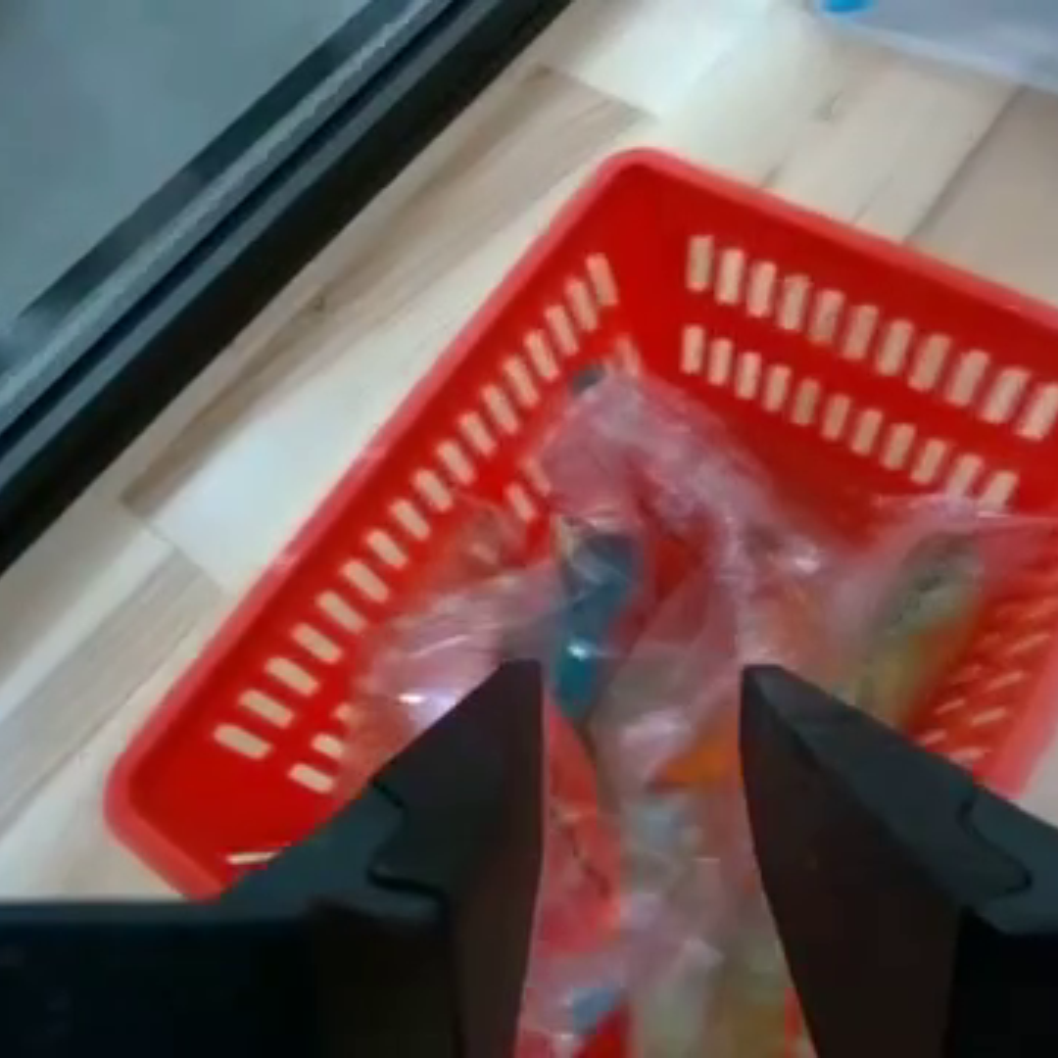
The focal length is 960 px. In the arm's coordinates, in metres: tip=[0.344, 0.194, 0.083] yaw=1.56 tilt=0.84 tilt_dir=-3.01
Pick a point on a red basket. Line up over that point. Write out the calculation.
Red basket: pixel (897, 380)
Spot straight below the gripper: (667, 787)
Error right in the image ≈ 0.046 m
Error up in the image ≈ 0.074 m
Image right, in the arm's axes = (cos(yaw), sin(yaw)) = (cos(1.56), sin(1.56)) = (0.011, 1.000)
Image up, in the arm's axes = (-sin(yaw), cos(yaw)) = (-1.000, 0.011)
Move = error right * image right + error up * image up = 0.046 * (0.011, 1.000) + 0.074 * (-1.000, 0.011) = (-0.073, 0.047) m
Goal = tip + move = (0.344, 0.194) + (-0.073, 0.047) = (0.271, 0.241) m
Distance to move = sqrt((-0.073)^2 + 0.047^2) = 0.087 m
Lined up before the move (within 0.02 m)? 0.087 >= 0.02, so no
